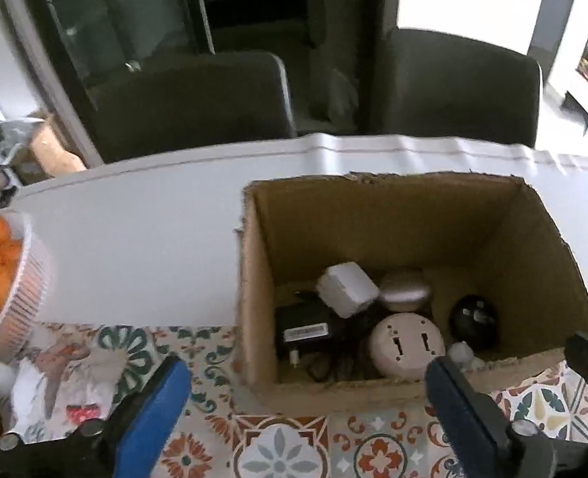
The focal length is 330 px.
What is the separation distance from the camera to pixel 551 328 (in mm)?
201

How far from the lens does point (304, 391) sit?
0.155 metres

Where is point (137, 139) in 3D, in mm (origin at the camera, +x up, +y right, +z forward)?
(191, -291, 556)

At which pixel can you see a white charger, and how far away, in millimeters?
[346, 289], 287 millimeters

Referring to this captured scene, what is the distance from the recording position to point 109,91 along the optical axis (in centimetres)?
50.9

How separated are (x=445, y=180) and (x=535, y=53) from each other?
352.2 centimetres

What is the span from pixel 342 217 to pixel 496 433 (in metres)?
0.216

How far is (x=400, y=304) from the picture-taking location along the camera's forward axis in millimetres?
302

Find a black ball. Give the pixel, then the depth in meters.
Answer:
(473, 318), 0.278 meters

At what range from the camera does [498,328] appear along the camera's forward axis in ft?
0.935

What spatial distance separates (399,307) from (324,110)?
4.994ft

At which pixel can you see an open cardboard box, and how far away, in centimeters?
[554,239], 20.0 centimeters

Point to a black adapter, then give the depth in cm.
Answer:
(303, 331), 28.5 cm

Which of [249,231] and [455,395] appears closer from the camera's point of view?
[455,395]

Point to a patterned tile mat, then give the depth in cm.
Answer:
(284, 460), 25.6 cm

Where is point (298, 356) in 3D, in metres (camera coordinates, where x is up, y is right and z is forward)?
(-0.104, 0.004, 0.283)

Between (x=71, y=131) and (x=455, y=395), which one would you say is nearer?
(x=455, y=395)

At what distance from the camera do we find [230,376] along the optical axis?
30.8 centimetres

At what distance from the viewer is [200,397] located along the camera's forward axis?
297 millimetres

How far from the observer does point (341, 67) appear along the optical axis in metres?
1.404

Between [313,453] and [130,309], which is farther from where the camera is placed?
[130,309]

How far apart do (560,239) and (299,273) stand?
9.69 inches
